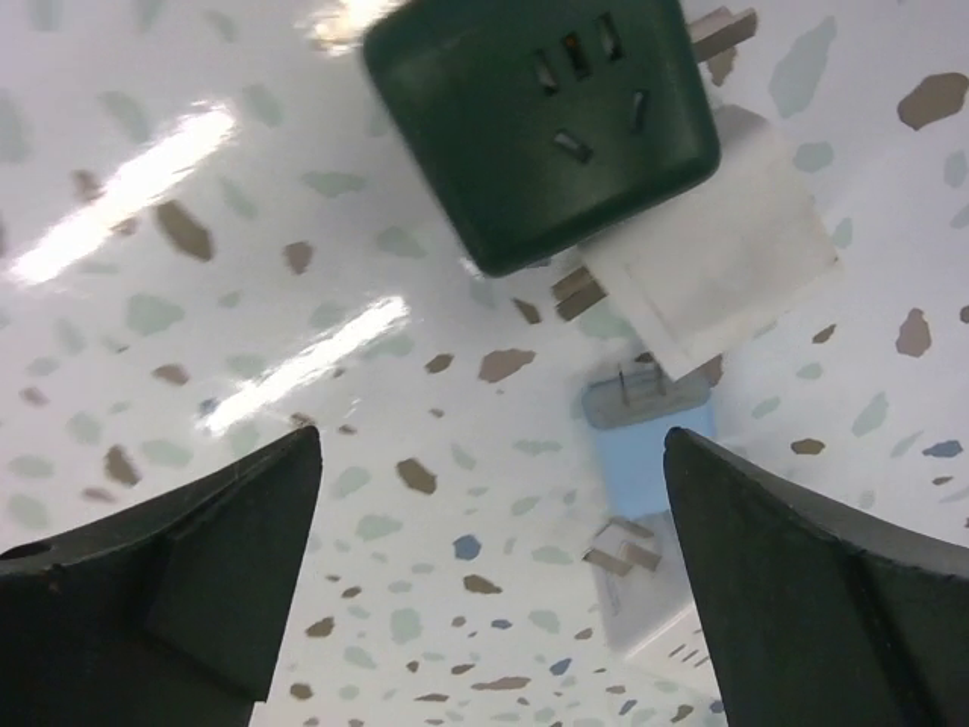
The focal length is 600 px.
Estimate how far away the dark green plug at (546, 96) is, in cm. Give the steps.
Actual span ≈ 5.5 cm
Endpoints: (417, 159), (686, 29)
Apparent span = √((686 - 417)² + (159 - 29)²) = 299 px
Distance = focal length · actual span / apparent span = 600 · 5.5 / 299 = 11.0 cm
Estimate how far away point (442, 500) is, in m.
0.244
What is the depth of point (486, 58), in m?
0.107
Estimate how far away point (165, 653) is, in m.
0.082
